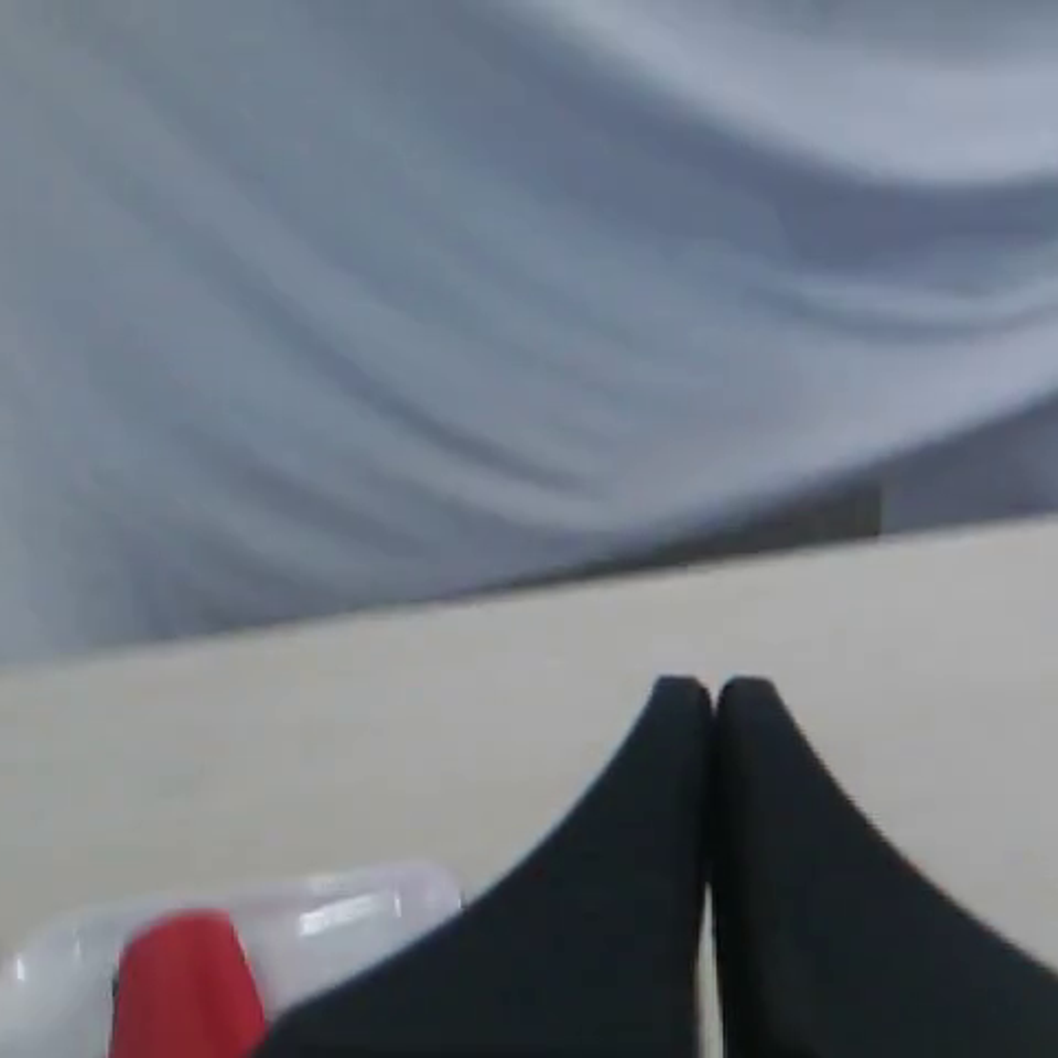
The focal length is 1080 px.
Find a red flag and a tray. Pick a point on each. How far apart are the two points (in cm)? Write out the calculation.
Red flag: pixel (188, 979), depth ≈ 42.3 cm
Tray: pixel (316, 909), depth ≈ 49.0 cm
Offset across the image ≈ 2.7 cm
Depth offset = 49.0 - 42.3 = 6.7 cm
Distance = sqrt(offset across the image^2 + depth offset^2) = sqrt(2.7^2 + 6.7^2) = 7.2 cm
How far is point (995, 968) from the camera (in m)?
0.066
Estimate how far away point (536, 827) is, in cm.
52.8
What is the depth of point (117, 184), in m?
0.614
